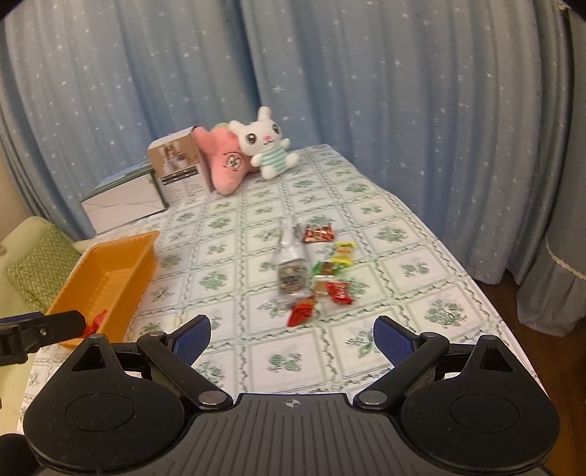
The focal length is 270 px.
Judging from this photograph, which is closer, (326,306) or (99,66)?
(326,306)

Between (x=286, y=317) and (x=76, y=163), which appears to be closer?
(x=286, y=317)

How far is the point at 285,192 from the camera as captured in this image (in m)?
0.622

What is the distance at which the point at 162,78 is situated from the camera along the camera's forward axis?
744 millimetres

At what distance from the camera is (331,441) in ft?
0.144

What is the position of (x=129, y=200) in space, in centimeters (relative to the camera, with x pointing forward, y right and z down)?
(67.0, -46.3, -15.1)

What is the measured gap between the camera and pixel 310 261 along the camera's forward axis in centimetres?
42.7

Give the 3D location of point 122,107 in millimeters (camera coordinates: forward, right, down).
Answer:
(801, -659, -570)

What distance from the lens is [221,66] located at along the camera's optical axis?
2.223 ft

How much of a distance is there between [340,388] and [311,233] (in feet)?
0.869

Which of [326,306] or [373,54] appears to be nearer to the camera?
[326,306]

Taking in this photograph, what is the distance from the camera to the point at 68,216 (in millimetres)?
1170

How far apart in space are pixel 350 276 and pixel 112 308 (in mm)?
352

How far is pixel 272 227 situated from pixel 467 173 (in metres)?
0.889

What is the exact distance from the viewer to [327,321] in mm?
331

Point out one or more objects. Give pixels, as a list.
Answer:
- clear packet [291, 268]

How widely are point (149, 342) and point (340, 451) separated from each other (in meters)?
0.070

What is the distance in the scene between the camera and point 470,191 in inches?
37.93
